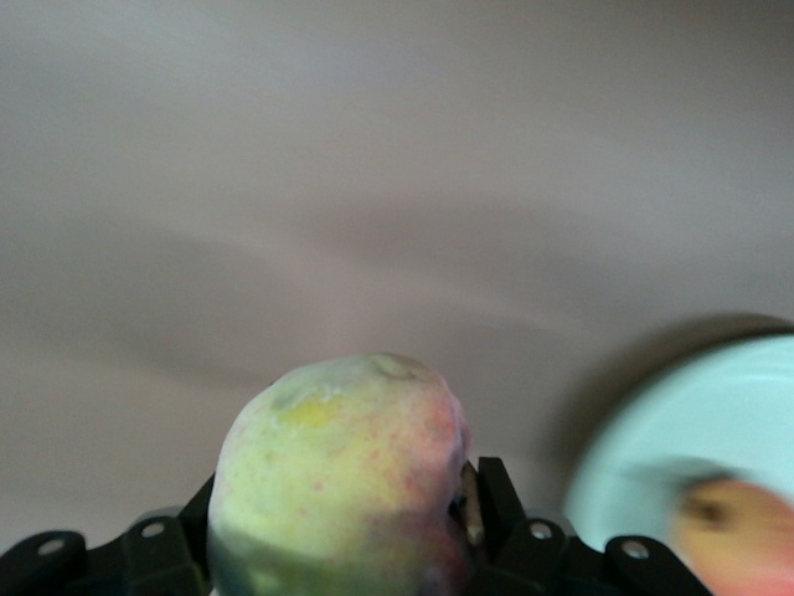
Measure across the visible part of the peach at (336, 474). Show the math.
Real size ≈ 5.9 cm
Edge pixels: (216, 474), (459, 474)
Size in pixels = 459 - 216 = 243 px
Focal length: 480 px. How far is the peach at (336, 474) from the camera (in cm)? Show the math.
Distance from the camera = focal length · real size / size in pixels = 480 · 5.9 / 243 = 11.7 cm
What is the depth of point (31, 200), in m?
0.237
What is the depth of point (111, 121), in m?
0.228
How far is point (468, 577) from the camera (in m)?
0.110
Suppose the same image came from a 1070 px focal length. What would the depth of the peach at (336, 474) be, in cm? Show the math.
Distance from the camera = focal length · real size / size in pixels = 1070 · 5.9 / 243 = 26.0 cm
